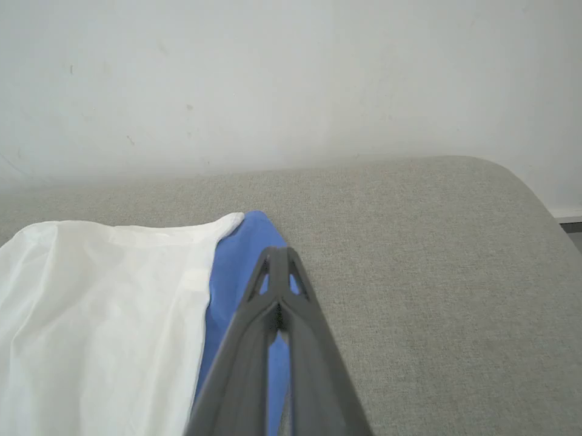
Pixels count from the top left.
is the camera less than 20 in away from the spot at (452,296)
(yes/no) yes
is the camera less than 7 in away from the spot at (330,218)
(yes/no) no
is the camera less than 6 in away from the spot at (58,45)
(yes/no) no
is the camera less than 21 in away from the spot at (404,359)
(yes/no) yes
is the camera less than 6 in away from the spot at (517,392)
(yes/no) no
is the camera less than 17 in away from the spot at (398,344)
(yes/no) yes
